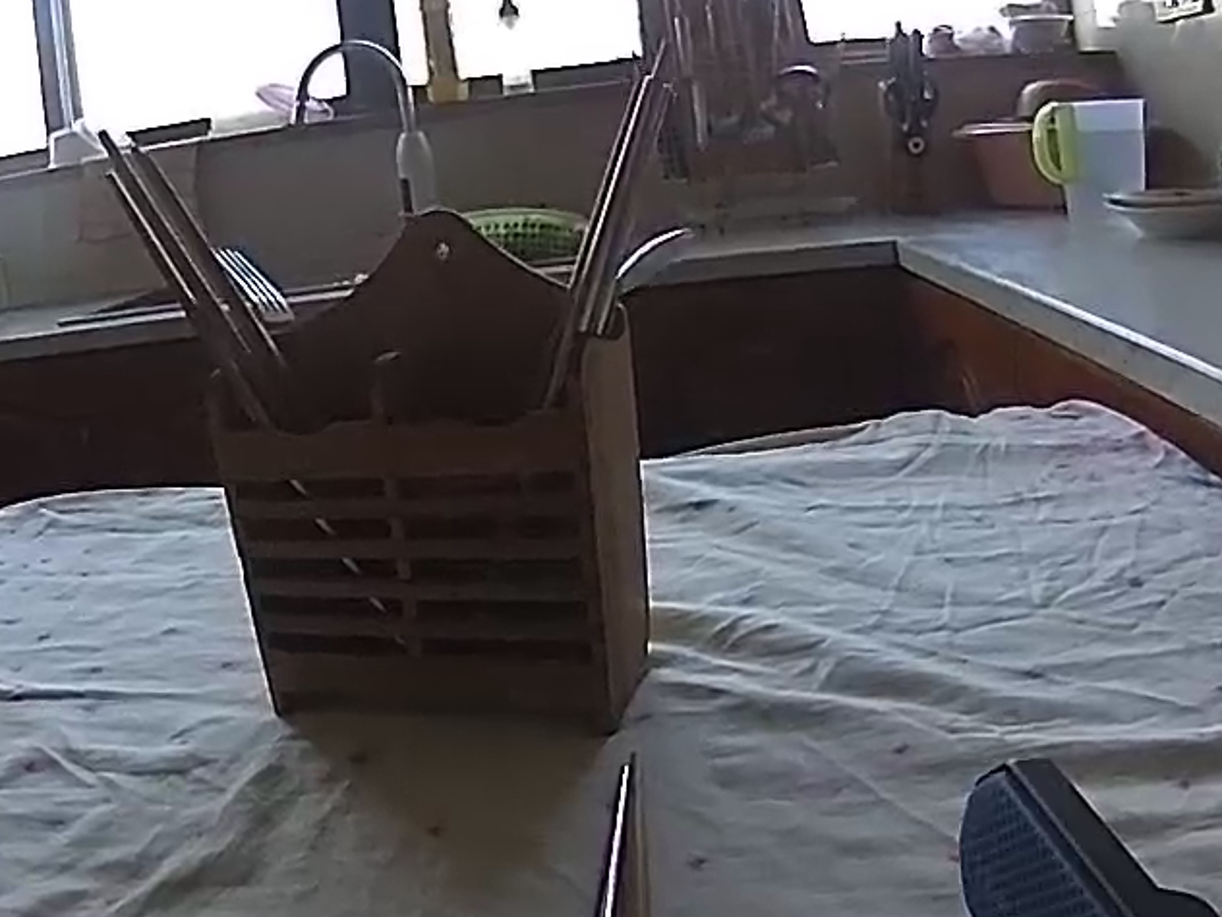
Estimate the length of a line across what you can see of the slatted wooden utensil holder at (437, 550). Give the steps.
Actual span ~ 18.1 cm
Edges: (412, 220), (442, 711)
Span in pixels = sqrt((442 - 412)**2 + (711 - 220)**2) = 492 px
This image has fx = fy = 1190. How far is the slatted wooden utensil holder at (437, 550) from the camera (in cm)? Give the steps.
Depth = focal length * actual span / span in pixels = 1190 * 18.1 / 492 = 43.8 cm
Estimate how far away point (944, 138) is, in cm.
172.3
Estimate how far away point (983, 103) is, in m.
1.743
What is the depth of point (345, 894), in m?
0.315
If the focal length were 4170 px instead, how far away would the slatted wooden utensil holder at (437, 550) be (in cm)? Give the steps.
Depth = focal length * actual span / span in pixels = 4170 * 18.1 / 492 = 153.4 cm
